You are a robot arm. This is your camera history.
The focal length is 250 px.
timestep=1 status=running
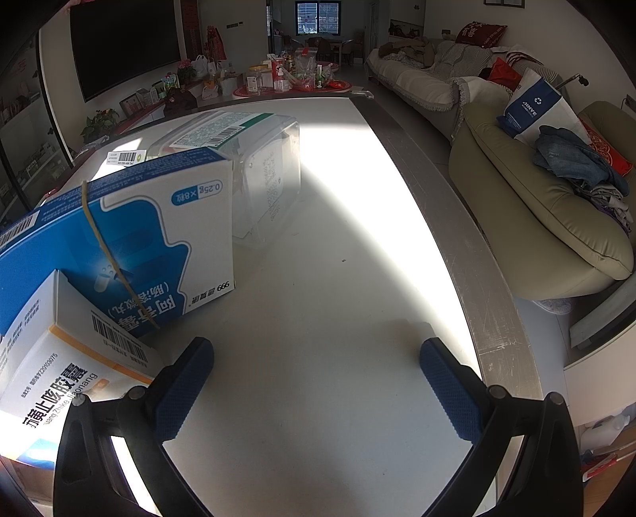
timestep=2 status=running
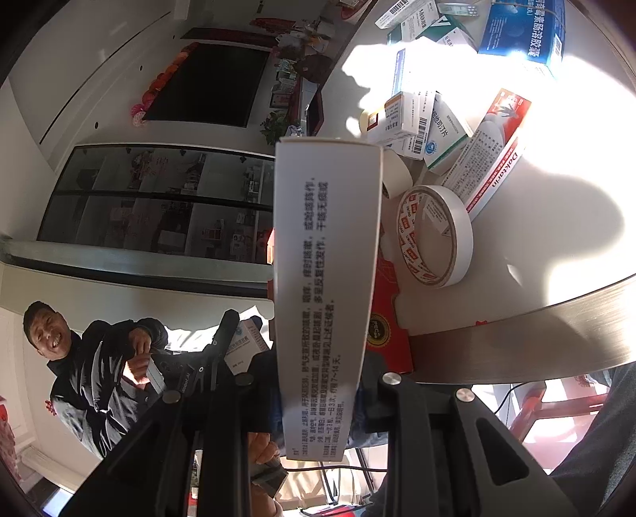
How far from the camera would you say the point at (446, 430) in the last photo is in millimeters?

About 60 mm

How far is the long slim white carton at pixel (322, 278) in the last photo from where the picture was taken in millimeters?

About 65 mm

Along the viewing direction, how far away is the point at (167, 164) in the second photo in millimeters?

About 1447 mm

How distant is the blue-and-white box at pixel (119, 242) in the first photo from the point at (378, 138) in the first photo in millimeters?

About 278 mm

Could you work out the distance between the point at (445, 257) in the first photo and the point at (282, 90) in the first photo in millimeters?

About 1386 mm

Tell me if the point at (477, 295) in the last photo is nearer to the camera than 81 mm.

No

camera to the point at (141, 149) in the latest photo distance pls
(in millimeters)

About 1374 mm

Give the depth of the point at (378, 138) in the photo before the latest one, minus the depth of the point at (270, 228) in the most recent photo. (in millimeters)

-1420 mm

